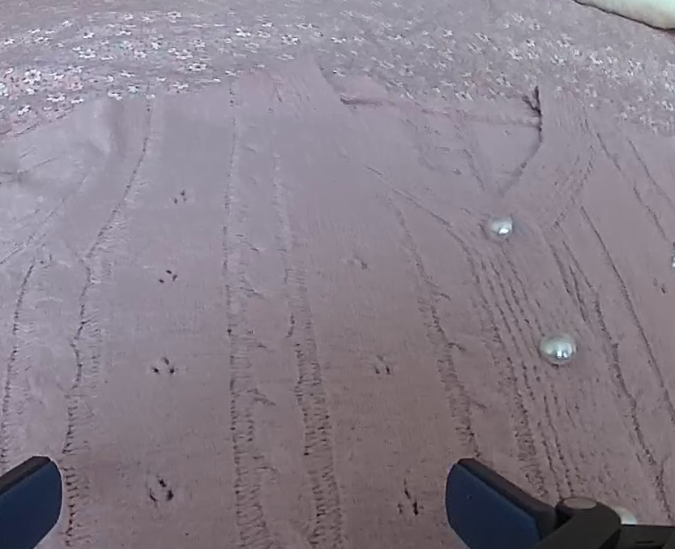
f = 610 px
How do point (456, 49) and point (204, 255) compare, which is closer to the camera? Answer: That's point (204, 255).
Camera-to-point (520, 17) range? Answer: I'd estimate 52.7 cm.
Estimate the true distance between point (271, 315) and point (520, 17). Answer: Best guess: 45.4 cm.
